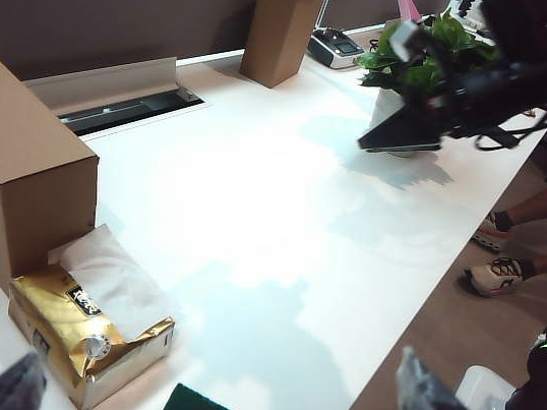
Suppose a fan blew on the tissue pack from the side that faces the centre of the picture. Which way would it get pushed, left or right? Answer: left
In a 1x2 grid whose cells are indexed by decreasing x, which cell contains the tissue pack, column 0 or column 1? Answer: column 1
